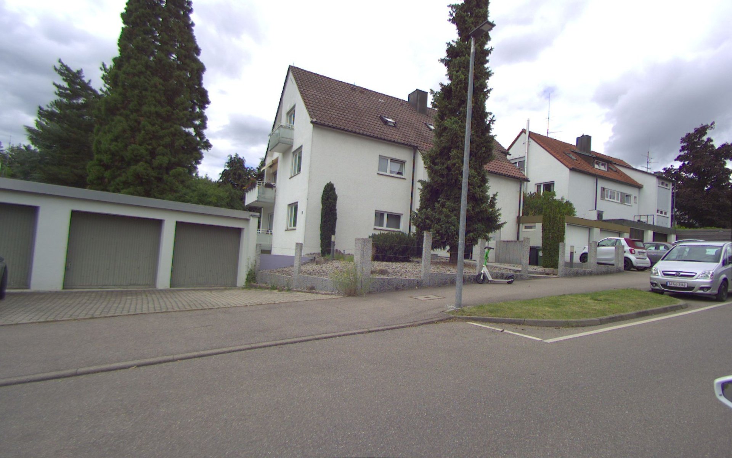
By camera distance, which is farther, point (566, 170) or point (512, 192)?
point (566, 170)

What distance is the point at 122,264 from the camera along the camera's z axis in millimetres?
11514

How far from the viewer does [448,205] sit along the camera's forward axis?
1395cm

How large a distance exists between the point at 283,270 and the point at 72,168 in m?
29.1

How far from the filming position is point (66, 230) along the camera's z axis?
1057cm

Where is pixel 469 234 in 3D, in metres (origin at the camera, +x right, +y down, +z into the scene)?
(3.79, 0.08, 14.05)

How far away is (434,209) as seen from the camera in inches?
581

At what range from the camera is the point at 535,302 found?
8253mm

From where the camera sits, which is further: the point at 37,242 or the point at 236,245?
the point at 236,245

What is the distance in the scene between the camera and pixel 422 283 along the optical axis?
1109 cm

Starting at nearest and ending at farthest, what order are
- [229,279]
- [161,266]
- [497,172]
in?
1. [161,266]
2. [229,279]
3. [497,172]

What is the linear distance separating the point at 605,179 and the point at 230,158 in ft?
110

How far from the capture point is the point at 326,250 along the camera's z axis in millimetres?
16958

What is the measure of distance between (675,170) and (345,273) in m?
47.5

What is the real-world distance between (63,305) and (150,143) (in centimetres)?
2342

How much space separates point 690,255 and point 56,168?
134 feet

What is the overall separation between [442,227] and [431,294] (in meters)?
4.68

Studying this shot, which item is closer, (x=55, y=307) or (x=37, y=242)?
(x=55, y=307)

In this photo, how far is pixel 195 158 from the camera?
29.1 metres

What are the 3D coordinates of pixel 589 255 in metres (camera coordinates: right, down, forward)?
(9.47, 0.97, 16.13)

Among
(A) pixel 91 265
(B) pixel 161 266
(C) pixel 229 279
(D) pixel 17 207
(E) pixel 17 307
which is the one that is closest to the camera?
(E) pixel 17 307

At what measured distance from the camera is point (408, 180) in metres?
20.2

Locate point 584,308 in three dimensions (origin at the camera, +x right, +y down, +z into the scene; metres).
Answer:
(4.44, 1.53, 7.74)
